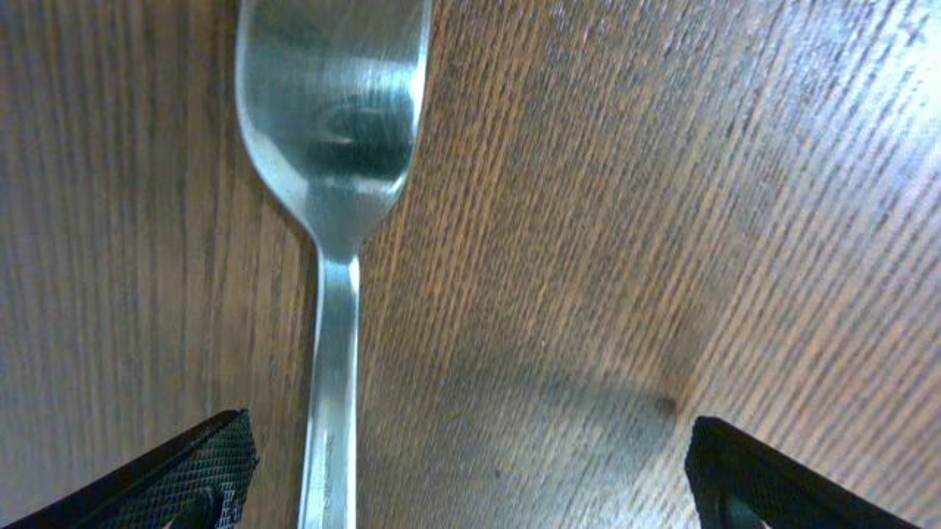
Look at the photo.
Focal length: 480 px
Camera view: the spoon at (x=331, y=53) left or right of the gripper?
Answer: left
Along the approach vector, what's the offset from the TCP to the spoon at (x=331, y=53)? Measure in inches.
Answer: 0.5
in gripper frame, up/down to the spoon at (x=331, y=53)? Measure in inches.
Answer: 2.8 up
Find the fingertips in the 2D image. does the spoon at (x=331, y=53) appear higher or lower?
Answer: higher
